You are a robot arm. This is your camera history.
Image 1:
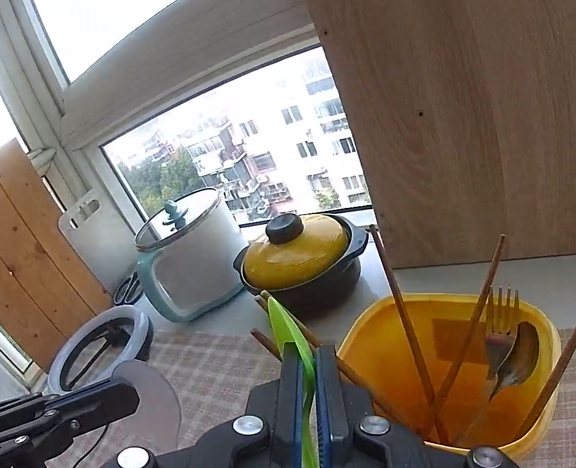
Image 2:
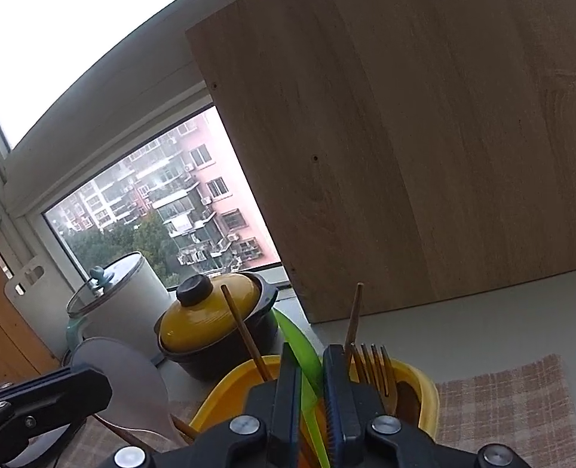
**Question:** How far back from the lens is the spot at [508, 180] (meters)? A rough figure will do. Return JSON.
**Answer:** {"result_m": 0.33}

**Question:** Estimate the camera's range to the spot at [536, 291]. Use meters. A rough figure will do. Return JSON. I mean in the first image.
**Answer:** {"result_m": 0.36}

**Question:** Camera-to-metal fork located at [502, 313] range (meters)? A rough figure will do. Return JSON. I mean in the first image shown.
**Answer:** {"result_m": 0.22}

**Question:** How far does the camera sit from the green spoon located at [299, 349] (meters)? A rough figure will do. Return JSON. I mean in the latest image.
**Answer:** {"result_m": 0.11}

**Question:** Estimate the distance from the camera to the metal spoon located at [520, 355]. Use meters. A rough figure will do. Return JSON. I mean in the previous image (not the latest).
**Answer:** {"result_m": 0.21}

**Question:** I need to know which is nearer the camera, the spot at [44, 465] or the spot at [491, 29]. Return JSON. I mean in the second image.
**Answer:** {"result": "spot at [491, 29]"}

